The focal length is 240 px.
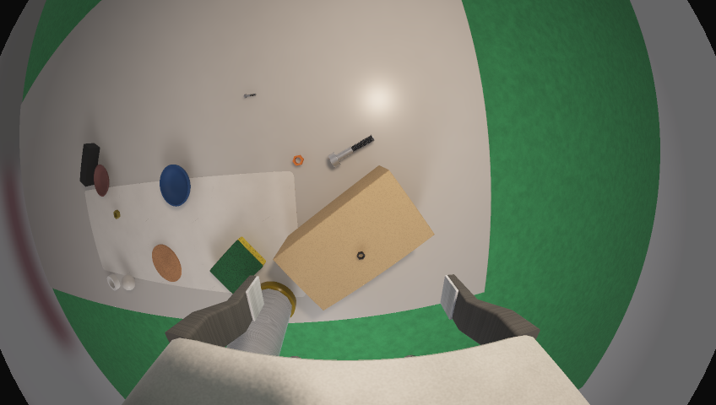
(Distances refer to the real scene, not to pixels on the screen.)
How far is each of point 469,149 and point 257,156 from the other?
1.228 feet

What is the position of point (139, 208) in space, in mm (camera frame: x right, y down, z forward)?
(-494, 14, 387)

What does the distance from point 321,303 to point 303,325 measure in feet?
4.066

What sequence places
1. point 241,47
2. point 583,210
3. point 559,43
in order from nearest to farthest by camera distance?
point 241,47 < point 559,43 < point 583,210

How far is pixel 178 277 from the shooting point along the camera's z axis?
0.421 meters

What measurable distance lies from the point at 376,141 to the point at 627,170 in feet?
9.033

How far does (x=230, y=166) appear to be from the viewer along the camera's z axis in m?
0.382

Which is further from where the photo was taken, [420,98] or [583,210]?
[583,210]

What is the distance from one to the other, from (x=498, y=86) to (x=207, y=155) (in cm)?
141.6

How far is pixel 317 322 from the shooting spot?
1362mm

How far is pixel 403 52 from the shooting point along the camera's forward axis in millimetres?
353

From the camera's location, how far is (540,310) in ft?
4.849

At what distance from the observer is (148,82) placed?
329 mm

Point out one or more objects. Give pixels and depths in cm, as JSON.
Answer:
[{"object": "bowl", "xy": [175, 185], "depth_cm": 37.8}, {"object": "box", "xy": [349, 233], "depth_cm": 31.3}, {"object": "bolt", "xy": [349, 151], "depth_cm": 37.1}, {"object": "coaster", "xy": [166, 262], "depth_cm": 41.3}, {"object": "nut", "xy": [301, 159], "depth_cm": 37.9}, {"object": "sponge", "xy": [237, 265], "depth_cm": 39.5}]

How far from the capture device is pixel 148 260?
16.30 inches

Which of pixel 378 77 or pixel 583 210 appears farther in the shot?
pixel 583 210

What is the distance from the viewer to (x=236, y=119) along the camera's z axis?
365 millimetres

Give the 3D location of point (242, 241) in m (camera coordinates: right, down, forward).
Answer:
(-0.209, 0.071, 0.398)
